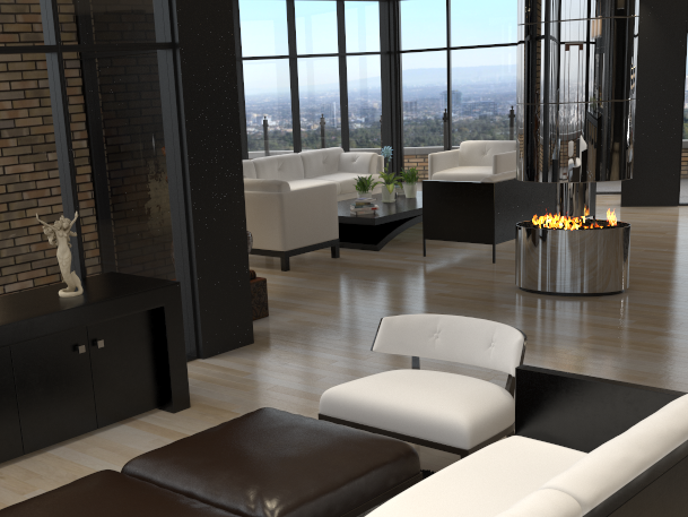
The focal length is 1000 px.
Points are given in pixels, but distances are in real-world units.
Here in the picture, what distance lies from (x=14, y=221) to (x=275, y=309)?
2.85 meters

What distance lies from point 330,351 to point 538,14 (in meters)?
3.06

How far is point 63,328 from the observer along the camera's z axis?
4920 mm

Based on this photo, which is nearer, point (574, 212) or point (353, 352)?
point (353, 352)

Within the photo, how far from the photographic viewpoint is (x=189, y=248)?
6.51 meters

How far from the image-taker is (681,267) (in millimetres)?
8947

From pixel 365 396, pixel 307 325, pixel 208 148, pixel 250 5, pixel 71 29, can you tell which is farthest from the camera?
pixel 250 5

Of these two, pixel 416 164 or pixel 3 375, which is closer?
pixel 3 375

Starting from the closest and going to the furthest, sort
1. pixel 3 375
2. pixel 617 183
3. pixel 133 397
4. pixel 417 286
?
pixel 3 375, pixel 133 397, pixel 417 286, pixel 617 183

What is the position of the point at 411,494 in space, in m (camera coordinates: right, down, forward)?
(0.21, 0.74, 3.11)

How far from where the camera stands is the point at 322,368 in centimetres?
632

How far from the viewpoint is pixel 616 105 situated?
304 inches

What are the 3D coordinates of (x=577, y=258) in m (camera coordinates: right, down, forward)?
(1.81, 0.01, 7.93)

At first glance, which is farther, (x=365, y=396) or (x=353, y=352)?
(x=353, y=352)

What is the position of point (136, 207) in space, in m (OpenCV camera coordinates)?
(-1.30, -0.32, 6.22)

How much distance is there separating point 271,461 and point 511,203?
6489mm

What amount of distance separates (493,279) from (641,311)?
1590mm

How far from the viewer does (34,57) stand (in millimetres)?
5584

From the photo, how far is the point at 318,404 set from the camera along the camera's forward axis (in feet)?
18.4

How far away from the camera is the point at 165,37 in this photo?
20.7 ft

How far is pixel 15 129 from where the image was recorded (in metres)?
5.52

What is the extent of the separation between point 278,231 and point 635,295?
333 cm

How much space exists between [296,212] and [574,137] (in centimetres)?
288
